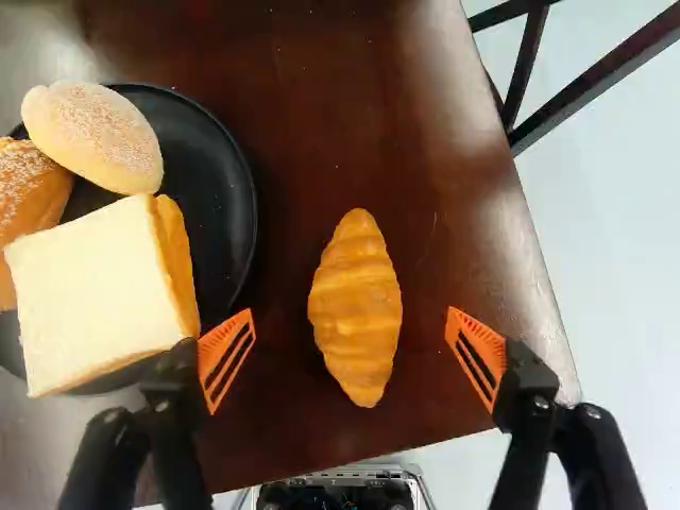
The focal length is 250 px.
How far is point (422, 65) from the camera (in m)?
0.243
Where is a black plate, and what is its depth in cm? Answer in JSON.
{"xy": [219, 198], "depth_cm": 21.4}
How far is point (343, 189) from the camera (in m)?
0.224
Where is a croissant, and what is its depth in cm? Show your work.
Position in the image: (355, 307)
Opposite edges: (354, 208), (354, 404)
Apparent span = 404 - 208 = 196 px
Real span ≈ 14.2 cm
Distance from the camera = focal length · real span / apparent span = 250 · 14.2 / 196 = 18.1 cm
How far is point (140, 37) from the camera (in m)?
0.242
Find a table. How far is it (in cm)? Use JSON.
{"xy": [320, 117], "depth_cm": 23.3}
